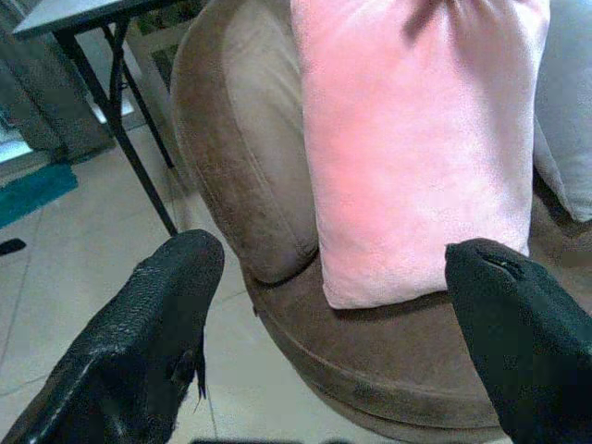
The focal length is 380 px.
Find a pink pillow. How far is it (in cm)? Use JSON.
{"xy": [418, 87], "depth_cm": 35.2}
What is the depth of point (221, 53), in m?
0.55
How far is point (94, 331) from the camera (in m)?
0.06
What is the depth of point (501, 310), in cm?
7.6
